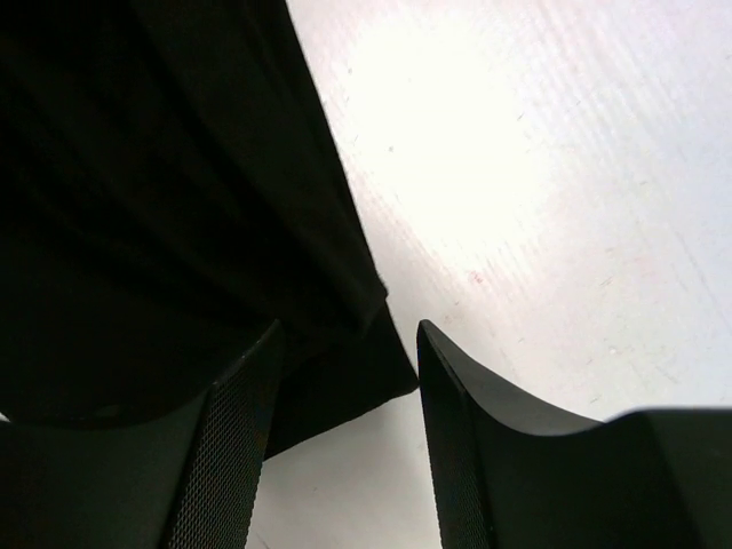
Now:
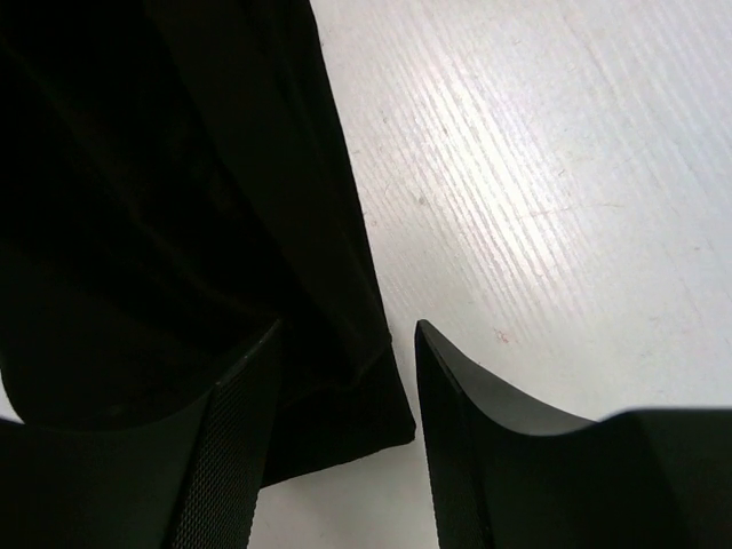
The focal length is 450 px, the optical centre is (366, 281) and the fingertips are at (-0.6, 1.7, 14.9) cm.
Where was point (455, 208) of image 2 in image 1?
[425, 156]
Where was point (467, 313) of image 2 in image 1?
[443, 256]
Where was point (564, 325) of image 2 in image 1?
[531, 261]
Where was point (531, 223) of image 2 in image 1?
[496, 167]
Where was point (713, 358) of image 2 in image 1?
[661, 283]
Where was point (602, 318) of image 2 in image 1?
[564, 253]
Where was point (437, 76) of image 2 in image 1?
[398, 26]
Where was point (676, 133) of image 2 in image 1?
[619, 78]
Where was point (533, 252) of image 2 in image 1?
[499, 194]
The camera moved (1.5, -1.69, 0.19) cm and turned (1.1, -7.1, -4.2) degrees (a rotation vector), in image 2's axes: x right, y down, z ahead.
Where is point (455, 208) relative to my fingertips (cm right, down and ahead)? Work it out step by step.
Match in image 1: (425, 156)
Lens distortion: small
Corrected for the turn = (425, 156) rotated by (-1.1, 7.1, 4.2) degrees = (491, 169)
Disparity in y = 169 − 208 = -39 px
Pixels from centre = 169 − 281 = -112 px
Depth = (focal length × move down − pixels from centre × move ahead) ÷ disparity = (450 × (-1.69) − (-112) × 0.19) ÷ (-39) = (-760.5 − (-21.28)) ÷ (-39) = -739.22 ÷ (-39) = 19.0 cm
Right of the camera = (x − centre x) × depth ÷ focal length = (455 − 366) × 19.0 ÷ 450 = 3.8 cm
Down from the camera = (y − centre y) × depth ÷ focal length = (208 − 281) × 19.0 ÷ 450 = -3.1 cm
Offset = (right, down, depth) − fingertips = (3.8, -3.1, 19.0) − (-0.6, 1.7, 14.9) = (4.4, -4.8, 4.1) cm
Between the fingers? no
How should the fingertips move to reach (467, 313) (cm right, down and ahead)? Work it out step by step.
Match in image 1: (443, 256)
Lens distortion: small
Corrected for the turn = (443, 256) rotated by (-1.1, 7.1, 4.2) degrees = (503, 272)
Disparity in y = 272 − 313 = -41 px
Pixels from centre = 272 − 281 = -9 px
Depth = (focal length × move down − pixels from centre × move ahead) ÷ disparity = (450 × (-1.69) − (-9) × 0.19) ÷ (-41) = (-760.5 − (-1.71)) ÷ (-41) = -758.79 ÷ (-41) = 18.5 cm
Right of the camera = (x − centre x) × depth ÷ focal length = (467 − 366) × 18.5 ÷ 450 = 4.2 cm
Down from the camera = (y − centre y) × depth ÷ focal length = (313 − 281) × 18.5 ÷ 450 = 1.3 cm
Offset = (right, down, depth) − fingertips = (4.2, 1.3, 18.5) − (-0.6, 1.7, 14.9) = (4.8, -0.4, 3.6) cm
Between the fingers? no
